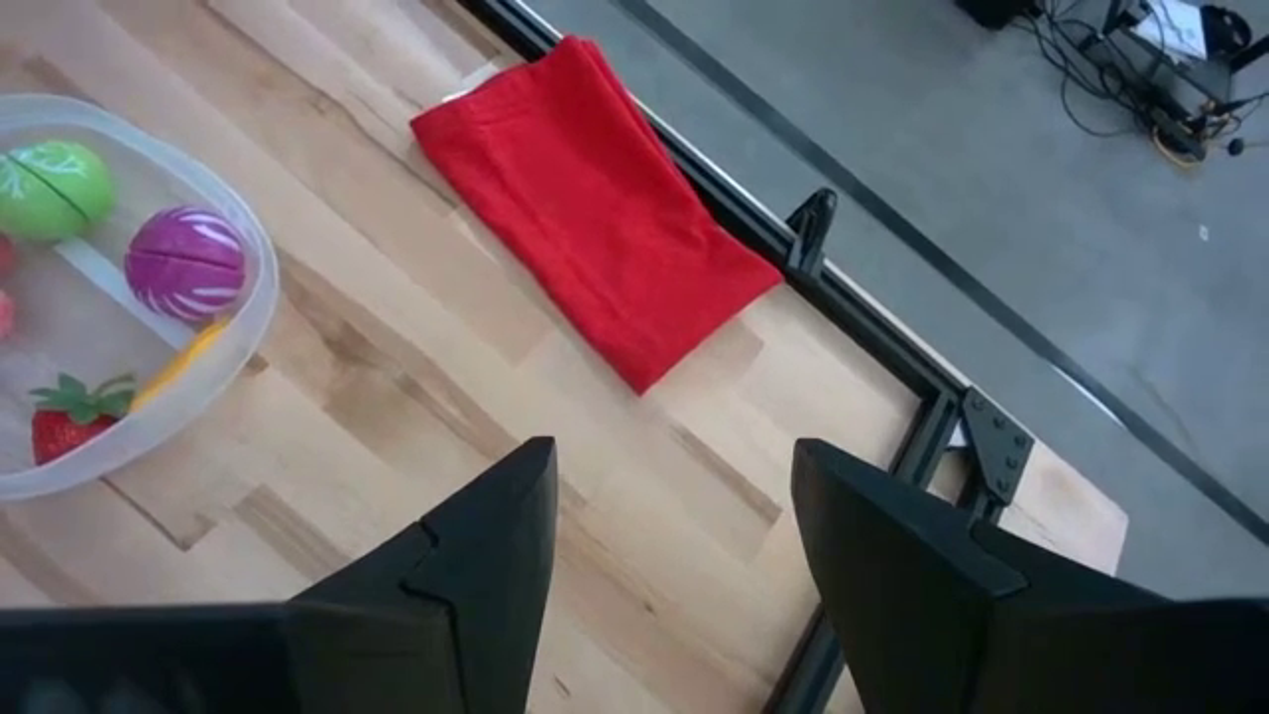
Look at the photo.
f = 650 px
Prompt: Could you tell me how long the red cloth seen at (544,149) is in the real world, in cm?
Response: 21.7cm end to end.

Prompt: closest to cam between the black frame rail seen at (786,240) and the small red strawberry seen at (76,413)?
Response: The small red strawberry is the nearer one.

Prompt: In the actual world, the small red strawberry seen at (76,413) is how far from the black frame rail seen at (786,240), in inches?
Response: It comes to 15.8in.

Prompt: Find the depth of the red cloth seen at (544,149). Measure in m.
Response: Roughly 0.422m from the viewpoint.

